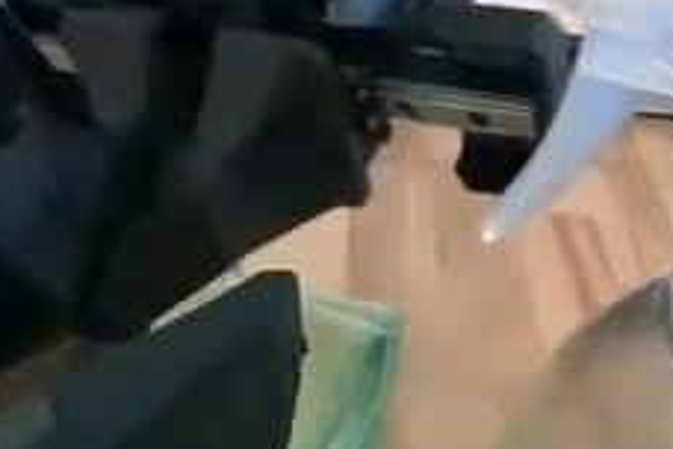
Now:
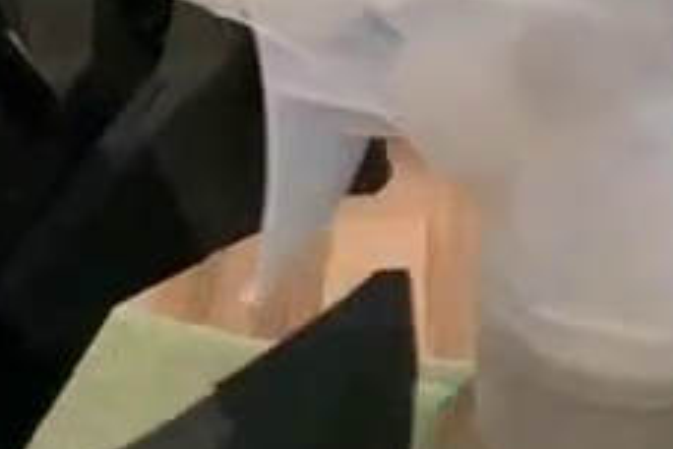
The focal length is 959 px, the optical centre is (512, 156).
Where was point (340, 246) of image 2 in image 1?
hidden
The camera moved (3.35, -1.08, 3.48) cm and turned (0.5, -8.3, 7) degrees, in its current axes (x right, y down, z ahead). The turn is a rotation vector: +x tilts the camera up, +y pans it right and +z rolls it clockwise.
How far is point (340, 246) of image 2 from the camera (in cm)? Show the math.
Match in image 1: hidden, so can't triangulate
Depth by eye ≈ 45.5 cm
